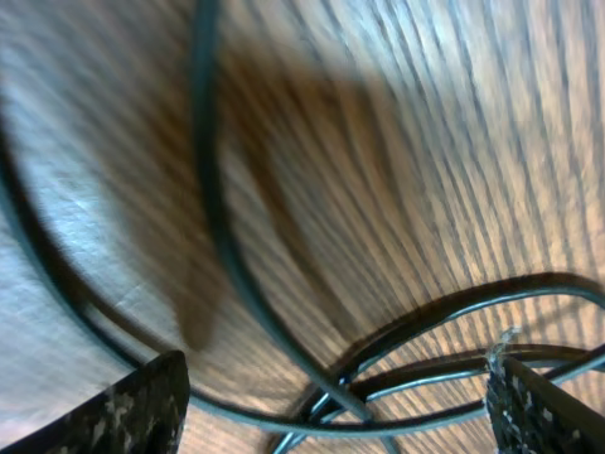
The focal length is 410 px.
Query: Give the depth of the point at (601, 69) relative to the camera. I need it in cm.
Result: approx. 8 cm
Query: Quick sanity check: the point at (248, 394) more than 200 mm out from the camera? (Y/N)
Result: N
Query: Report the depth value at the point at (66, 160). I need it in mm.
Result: approx. 73 mm
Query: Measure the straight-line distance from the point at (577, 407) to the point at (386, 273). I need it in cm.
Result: approx. 5 cm
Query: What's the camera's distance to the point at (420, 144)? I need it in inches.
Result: approx. 3 in
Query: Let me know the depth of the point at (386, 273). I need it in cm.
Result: approx. 10 cm
